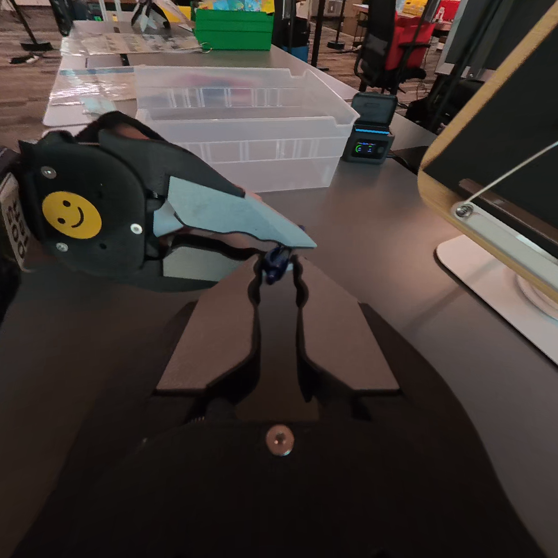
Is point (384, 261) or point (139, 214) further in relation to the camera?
point (384, 261)

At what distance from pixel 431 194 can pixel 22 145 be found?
0.972 feet

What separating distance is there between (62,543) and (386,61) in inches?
106.82

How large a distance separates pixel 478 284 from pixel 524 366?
0.089 m

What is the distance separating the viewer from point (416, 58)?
188.3cm

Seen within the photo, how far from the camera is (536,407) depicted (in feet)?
0.635

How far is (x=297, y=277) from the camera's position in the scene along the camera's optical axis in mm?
127

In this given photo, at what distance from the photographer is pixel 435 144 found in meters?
0.229

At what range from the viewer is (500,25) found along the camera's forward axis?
48.2 cm

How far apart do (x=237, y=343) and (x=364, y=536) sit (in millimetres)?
51

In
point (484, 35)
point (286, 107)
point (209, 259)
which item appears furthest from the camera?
point (484, 35)

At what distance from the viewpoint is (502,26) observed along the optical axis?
18.94 inches

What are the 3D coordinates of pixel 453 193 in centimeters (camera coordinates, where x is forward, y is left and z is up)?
(21.7, -16.2, 7.9)

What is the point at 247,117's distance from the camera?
433mm

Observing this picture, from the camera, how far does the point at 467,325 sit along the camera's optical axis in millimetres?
236

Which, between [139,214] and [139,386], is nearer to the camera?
[139,386]

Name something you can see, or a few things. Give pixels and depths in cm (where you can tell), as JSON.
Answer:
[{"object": "dark table", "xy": [377, 241], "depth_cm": 30.3}, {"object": "pen", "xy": [273, 265], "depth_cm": 14.7}, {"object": "clear plastic bin", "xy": [241, 126]}, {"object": "screen", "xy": [367, 149], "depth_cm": 40.1}]

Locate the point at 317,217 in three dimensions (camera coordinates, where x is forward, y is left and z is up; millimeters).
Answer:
(325, -54, 85)
